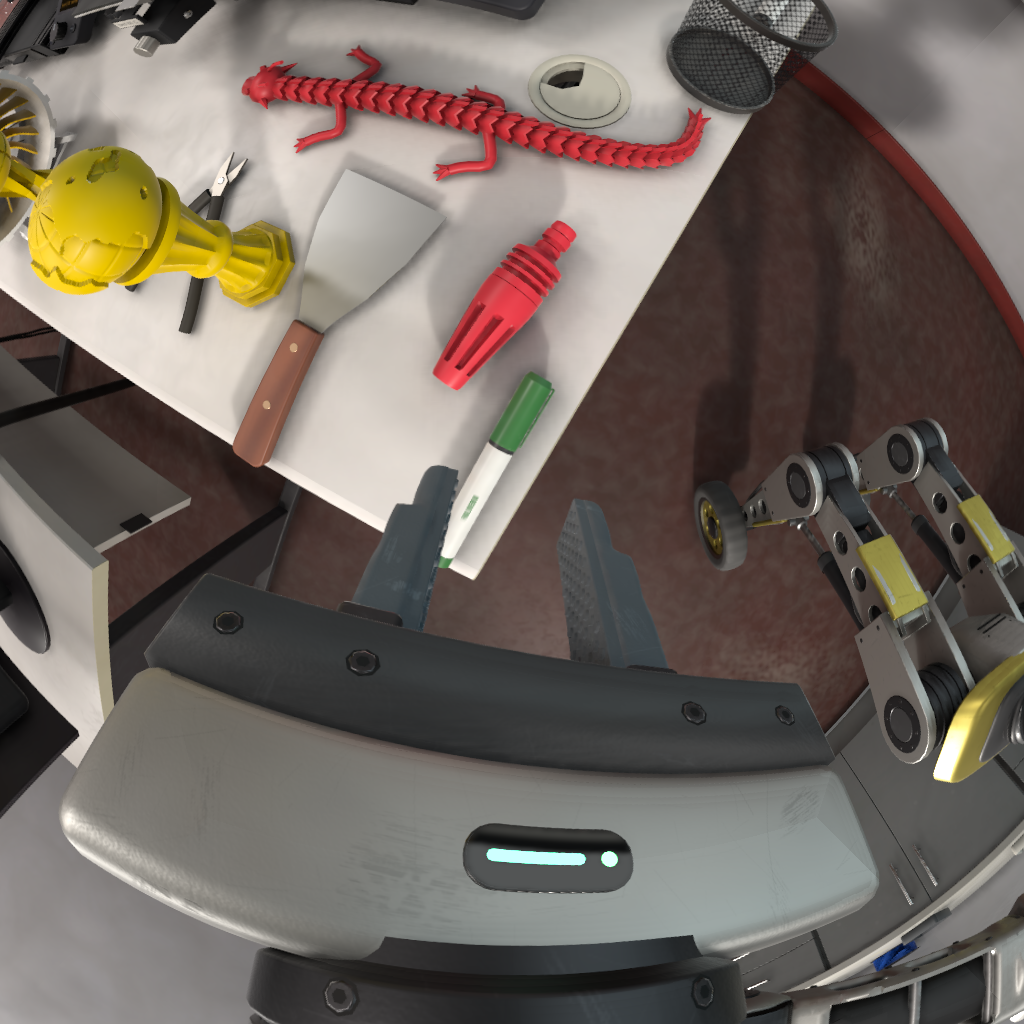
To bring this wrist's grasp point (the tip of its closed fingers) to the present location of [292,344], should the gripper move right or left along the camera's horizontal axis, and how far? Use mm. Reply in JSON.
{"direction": "left", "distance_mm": 137}

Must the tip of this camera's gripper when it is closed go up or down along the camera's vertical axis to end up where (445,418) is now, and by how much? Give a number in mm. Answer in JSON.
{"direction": "up", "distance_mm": 57}

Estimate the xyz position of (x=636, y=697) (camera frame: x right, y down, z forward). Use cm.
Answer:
(1.9, 2.8, 6.3)

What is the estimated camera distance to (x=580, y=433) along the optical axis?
1020mm

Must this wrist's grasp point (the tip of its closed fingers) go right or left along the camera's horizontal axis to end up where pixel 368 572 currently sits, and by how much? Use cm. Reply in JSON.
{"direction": "left", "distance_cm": 2.9}

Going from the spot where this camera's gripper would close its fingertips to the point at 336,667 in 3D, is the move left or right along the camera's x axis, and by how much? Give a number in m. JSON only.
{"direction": "left", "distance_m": 0.023}

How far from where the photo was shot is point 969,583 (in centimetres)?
43.2

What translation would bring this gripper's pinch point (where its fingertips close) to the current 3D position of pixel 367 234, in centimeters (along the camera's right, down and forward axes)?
(-8.8, -16.9, 7.9)

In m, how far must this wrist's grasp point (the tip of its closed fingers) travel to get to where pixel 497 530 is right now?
0.145

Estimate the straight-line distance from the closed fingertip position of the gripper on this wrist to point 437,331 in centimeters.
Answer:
15.8

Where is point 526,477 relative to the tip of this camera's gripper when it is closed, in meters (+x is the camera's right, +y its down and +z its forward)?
(0.010, -0.021, 0.133)

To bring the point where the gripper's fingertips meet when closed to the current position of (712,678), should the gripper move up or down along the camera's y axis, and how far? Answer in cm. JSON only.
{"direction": "down", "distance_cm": 3.0}

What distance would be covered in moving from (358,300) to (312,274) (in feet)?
0.126

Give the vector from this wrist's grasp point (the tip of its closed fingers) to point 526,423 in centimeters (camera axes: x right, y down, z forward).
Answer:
(0.9, -5.0, 10.6)

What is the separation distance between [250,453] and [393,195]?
192 millimetres

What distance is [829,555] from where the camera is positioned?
23.79 inches

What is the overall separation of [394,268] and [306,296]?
60 millimetres

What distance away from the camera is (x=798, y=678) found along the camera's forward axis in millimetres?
1244

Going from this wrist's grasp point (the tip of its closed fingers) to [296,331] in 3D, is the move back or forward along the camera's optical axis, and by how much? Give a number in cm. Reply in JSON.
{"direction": "forward", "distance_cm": 9.2}

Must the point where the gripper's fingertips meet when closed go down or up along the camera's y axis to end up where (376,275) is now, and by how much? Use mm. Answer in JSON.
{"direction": "up", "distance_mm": 142}
